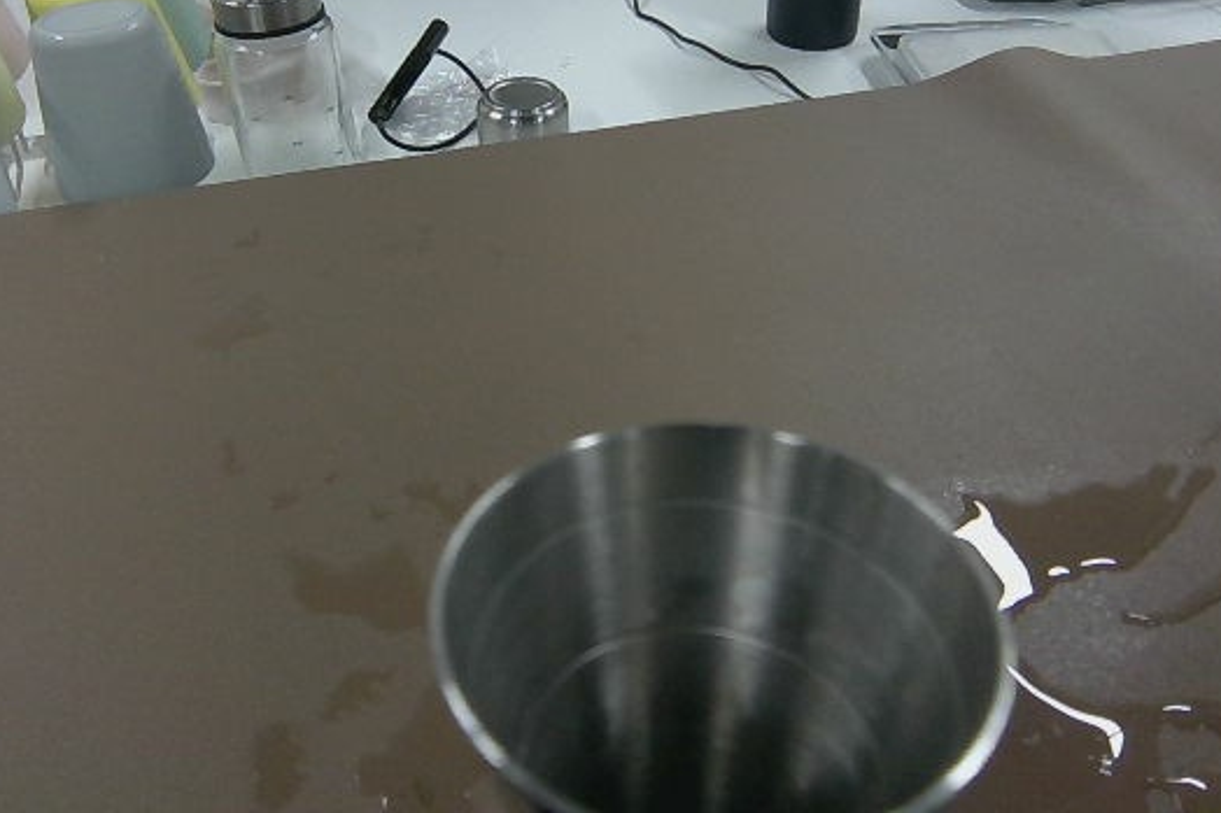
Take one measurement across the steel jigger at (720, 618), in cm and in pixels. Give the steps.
Real span: about 8.6 cm
Endpoints: (429, 618), (1005, 618)
Apparent span = 1005 - 429 = 576 px
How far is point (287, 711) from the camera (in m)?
0.27
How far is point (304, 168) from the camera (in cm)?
53.6
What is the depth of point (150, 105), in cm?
50.7
